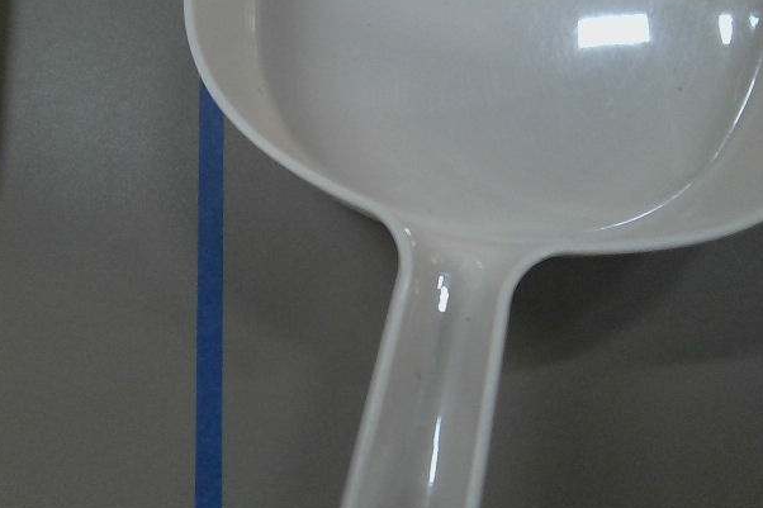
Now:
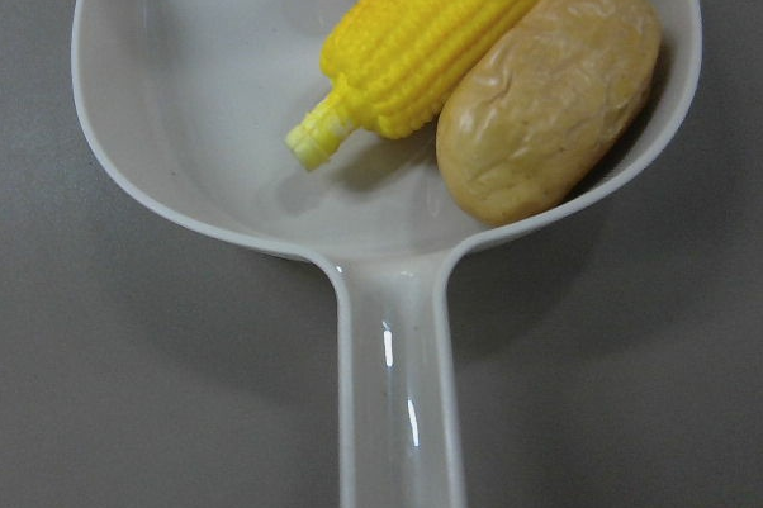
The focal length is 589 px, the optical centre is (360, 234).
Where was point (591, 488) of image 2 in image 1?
out of view
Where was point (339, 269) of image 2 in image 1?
moved
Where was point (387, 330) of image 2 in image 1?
moved
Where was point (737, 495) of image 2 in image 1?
out of view
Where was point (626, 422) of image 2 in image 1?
out of view
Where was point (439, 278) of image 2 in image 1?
moved
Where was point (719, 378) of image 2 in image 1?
out of view
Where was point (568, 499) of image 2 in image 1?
out of view
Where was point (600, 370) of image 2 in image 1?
out of view
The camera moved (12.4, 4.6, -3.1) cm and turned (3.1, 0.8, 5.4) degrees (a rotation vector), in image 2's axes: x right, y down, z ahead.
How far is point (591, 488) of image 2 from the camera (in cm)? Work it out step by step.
In image 1: out of view, so can't triangulate
Estimated depth ~ 21.2 cm
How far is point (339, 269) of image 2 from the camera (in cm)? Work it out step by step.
In image 1: it moved, so can't triangulate
Estimated depth ~ 16.9 cm
